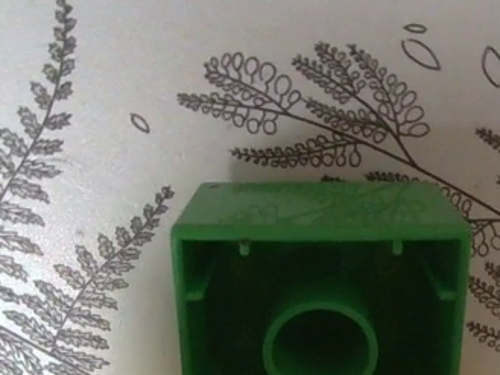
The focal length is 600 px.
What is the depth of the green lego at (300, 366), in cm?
6.8
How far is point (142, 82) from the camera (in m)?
0.08
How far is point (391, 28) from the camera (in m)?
0.08
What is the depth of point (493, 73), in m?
0.08
